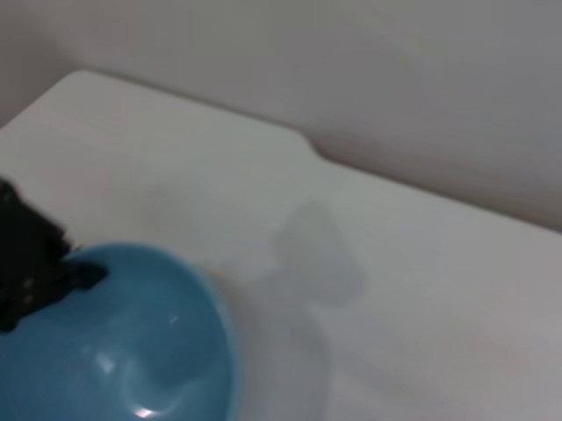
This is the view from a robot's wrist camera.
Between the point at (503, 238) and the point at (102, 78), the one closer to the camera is the point at (503, 238).
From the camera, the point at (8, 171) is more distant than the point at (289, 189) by 143 millimeters.
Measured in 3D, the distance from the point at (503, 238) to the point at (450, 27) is 154 millimeters.
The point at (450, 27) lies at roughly 324 millimeters from the camera.
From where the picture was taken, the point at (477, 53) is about 327 millimeters away.
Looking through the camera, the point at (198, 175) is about 518 millimeters away.
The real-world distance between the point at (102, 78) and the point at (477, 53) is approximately 511 millimeters.
